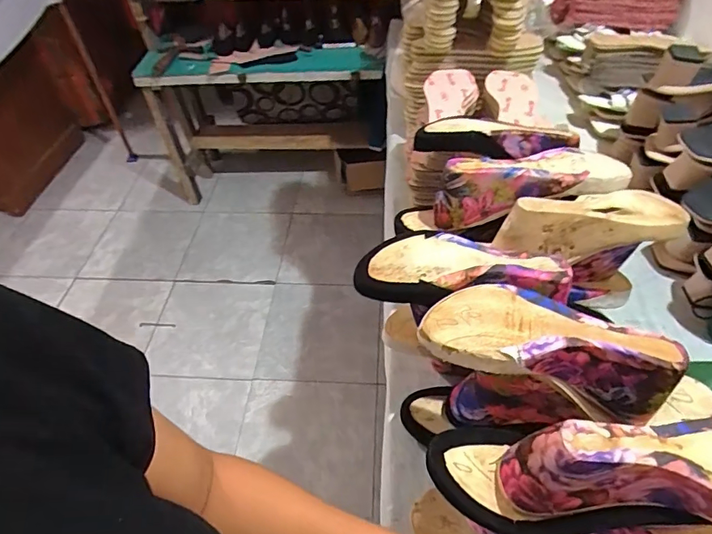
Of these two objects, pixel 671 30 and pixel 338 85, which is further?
pixel 338 85

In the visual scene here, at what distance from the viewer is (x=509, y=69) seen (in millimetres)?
883

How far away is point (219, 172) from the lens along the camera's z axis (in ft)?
7.555

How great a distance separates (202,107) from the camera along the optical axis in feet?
7.538

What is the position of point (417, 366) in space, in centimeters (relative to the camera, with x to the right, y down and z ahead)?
(8.6, 13.9, 63.2)

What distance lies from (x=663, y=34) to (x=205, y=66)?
1516 mm

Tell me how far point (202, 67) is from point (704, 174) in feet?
5.636

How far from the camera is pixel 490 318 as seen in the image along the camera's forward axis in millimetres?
398

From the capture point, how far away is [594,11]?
1.143m

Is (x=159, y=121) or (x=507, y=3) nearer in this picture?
(x=507, y=3)

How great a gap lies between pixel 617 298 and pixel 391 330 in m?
0.299

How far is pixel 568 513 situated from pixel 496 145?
1.447 feet

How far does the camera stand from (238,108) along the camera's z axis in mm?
2340

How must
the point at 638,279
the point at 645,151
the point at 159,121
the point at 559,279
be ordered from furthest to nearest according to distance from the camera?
the point at 159,121 → the point at 645,151 → the point at 638,279 → the point at 559,279

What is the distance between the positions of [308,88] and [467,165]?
71.32 inches

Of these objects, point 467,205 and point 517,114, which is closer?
point 467,205

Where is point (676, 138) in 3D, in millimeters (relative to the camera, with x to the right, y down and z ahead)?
(540, -216, 761)

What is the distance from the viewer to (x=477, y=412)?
0.513m

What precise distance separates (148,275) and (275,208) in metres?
0.617

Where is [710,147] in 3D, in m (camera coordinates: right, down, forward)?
(0.601, -0.203, 0.767)

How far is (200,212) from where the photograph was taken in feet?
6.917

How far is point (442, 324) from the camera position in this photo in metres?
0.404

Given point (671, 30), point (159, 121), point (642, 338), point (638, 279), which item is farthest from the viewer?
point (159, 121)
